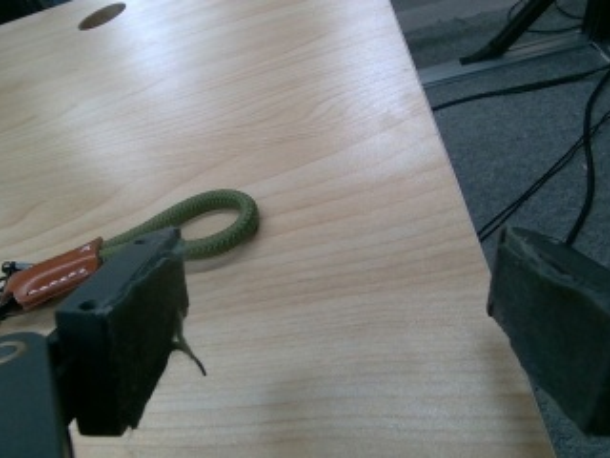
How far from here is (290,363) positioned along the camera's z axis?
0.123 metres

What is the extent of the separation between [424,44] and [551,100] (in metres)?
0.502

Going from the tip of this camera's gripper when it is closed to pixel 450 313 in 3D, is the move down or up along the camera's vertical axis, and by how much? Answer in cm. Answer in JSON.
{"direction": "down", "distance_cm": 1.8}

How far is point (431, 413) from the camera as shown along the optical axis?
0.344 ft

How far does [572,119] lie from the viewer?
102.6cm

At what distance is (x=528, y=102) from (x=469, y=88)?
169 mm

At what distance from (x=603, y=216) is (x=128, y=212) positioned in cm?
94.8

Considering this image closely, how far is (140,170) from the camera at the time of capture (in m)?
0.208

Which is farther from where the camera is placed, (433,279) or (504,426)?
(433,279)

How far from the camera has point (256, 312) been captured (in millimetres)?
137

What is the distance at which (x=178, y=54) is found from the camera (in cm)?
28.6

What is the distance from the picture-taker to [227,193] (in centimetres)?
16.9

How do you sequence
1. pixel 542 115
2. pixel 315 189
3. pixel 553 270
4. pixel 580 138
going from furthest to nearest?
pixel 542 115, pixel 580 138, pixel 315 189, pixel 553 270

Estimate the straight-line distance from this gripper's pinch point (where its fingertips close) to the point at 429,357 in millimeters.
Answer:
39

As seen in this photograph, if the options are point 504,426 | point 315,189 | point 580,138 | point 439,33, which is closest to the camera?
point 504,426

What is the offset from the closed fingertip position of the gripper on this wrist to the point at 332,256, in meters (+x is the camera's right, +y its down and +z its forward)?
(0.001, 0.003, 0.031)

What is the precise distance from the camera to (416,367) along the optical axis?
0.371 feet

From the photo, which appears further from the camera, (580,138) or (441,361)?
(580,138)

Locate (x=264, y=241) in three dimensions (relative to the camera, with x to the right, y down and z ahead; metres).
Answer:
(-0.015, 0.005, 0.156)

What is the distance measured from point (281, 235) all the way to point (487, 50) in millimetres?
1345

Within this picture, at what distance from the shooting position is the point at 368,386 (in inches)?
4.45

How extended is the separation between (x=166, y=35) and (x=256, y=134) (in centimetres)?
17.3

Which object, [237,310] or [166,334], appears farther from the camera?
[237,310]

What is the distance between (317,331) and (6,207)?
0.635 ft

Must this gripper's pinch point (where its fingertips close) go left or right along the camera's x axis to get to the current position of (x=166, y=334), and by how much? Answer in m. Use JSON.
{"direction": "left", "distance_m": 0.037}

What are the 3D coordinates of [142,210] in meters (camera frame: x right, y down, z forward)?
(-0.074, -0.008, 0.187)

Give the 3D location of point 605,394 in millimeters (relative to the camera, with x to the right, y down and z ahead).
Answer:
(47, 26, 64)
